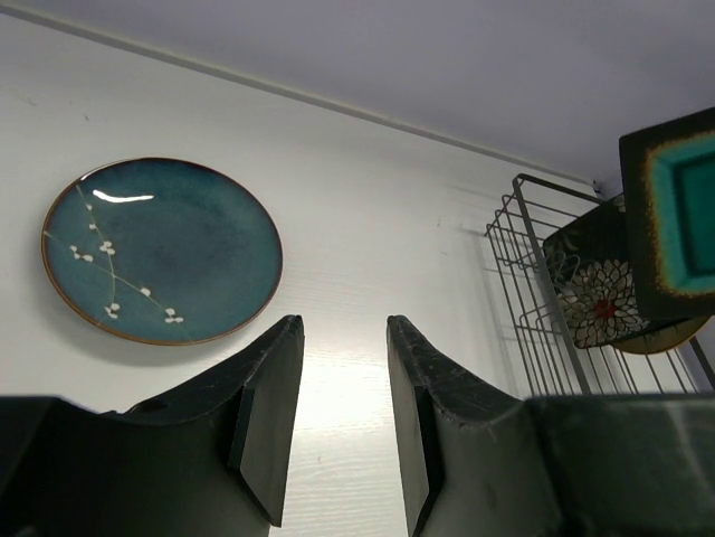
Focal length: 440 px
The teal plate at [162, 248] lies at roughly 17in from the camera.
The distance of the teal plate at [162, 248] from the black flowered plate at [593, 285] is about 22in.
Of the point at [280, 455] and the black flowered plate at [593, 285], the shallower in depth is the point at [280, 455].
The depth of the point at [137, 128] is 20in.
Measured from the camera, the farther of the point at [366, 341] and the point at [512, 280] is the point at [512, 280].
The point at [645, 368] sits 27in from the camera.
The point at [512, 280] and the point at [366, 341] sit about 11in from each other.
